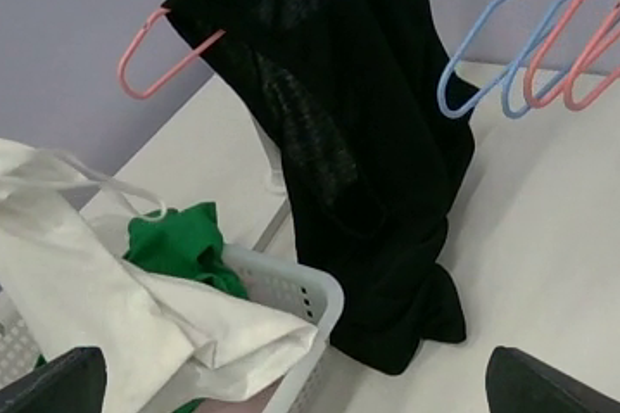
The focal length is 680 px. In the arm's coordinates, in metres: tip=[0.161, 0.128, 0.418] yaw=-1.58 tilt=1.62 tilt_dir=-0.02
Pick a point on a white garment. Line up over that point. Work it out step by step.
White garment: pixel (178, 341)
Where the gripper would land: below the picture
Offset right in the picture ≈ -0.190 m
Offset up in the picture ≈ 0.236 m
Picture right, in the arm's axes = (cos(yaw), sin(yaw)) = (cos(-1.58), sin(-1.58)) = (-0.009, -1.000)
Picture up, in the arm's axes = (-sin(yaw), cos(yaw)) = (1.000, -0.009)
Move = offset right * picture right + offset up * picture up = -0.190 * (-0.009, -1.000) + 0.236 * (1.000, -0.009) = (0.238, 0.188) m
New position = tip + move = (0.161, 0.128) + (0.238, 0.188) = (0.399, 0.316) m
Distance to move = sqrt(0.238^2 + 0.188^2) = 0.303 m
Already lined up (within 0.02 m)? 0.303 >= 0.02, so no
